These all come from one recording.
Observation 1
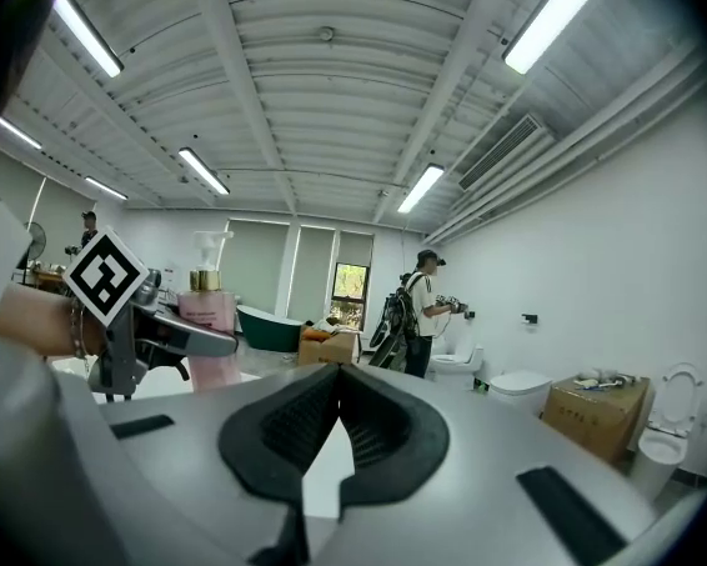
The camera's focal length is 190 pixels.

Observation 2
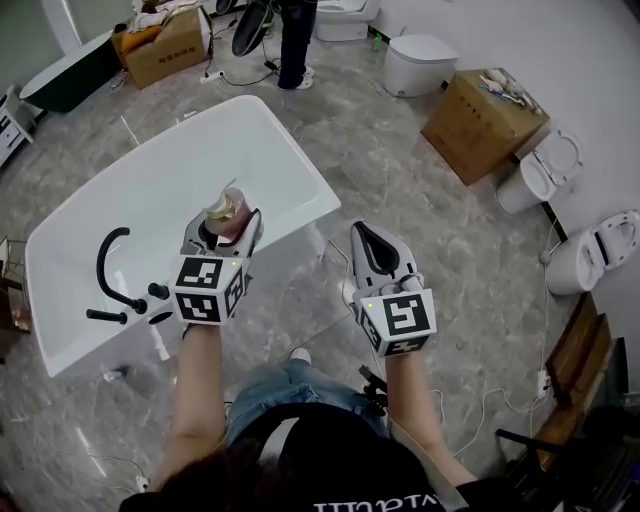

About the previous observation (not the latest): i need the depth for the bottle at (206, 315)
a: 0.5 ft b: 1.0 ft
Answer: a: 0.5 ft
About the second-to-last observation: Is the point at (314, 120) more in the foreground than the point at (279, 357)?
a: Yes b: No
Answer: a: Yes
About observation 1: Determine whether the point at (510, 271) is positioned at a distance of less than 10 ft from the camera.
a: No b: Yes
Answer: b: Yes
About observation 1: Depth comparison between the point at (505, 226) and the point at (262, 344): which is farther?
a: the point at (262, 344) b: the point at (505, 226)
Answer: a: the point at (262, 344)
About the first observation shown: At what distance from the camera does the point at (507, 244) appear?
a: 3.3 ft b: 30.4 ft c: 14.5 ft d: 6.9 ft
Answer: d: 6.9 ft
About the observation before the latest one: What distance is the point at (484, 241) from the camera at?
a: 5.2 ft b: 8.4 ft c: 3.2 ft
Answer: b: 8.4 ft
